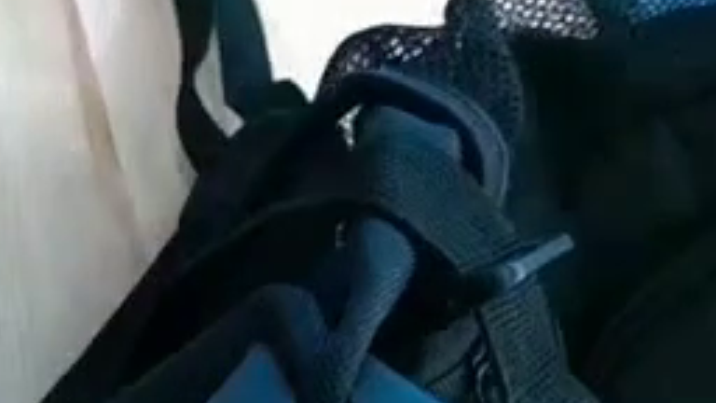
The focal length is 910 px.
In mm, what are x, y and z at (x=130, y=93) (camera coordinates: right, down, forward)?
(-93, -44, 361)

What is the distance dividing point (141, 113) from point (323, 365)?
28.5 cm

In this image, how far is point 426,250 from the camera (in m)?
0.120

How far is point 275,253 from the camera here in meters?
0.128

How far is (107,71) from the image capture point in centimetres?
35.9

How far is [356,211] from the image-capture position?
0.120m

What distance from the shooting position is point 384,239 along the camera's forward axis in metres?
0.116

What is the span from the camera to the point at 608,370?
31.4 cm

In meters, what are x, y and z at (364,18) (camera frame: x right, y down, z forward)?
(0.002, -0.094, 0.474)

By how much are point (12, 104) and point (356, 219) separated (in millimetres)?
243

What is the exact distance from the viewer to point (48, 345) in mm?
288

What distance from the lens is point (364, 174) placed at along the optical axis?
12.7cm

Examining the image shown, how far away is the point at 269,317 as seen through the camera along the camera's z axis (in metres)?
0.100

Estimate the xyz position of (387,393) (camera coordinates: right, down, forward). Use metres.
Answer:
(0.003, 0.019, 0.089)
